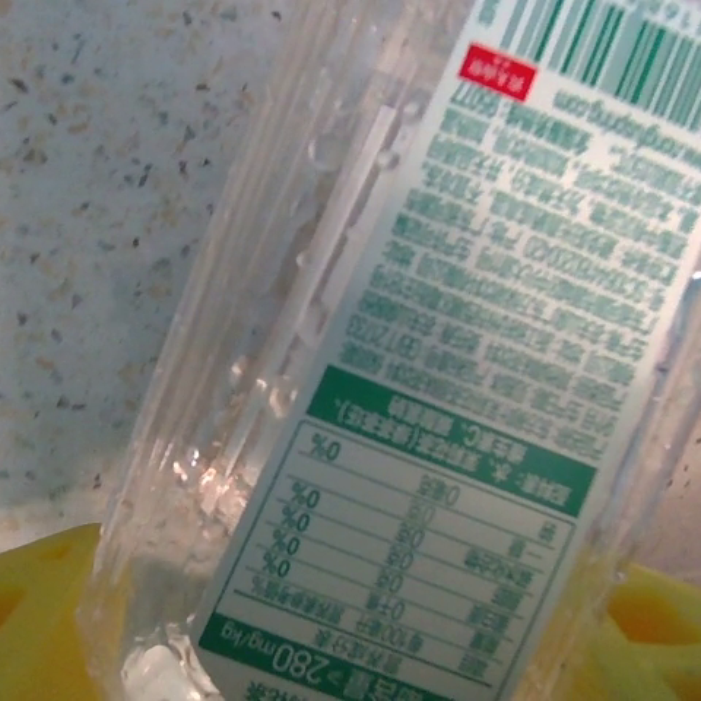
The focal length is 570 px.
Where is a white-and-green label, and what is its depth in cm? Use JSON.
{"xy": [459, 431], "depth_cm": 5.9}
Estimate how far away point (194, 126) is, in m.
0.106
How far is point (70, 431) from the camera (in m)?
0.107
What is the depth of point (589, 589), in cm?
6.4
